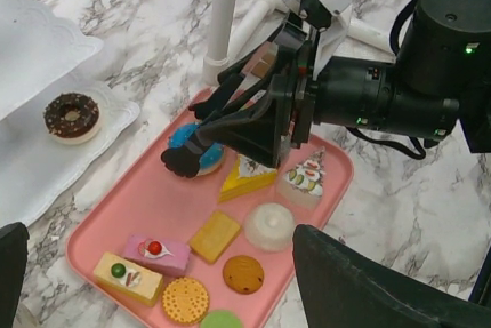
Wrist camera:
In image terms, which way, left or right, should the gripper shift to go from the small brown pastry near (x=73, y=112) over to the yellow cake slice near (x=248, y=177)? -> Right
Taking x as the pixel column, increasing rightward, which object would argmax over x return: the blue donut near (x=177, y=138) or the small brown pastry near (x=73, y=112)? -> The blue donut
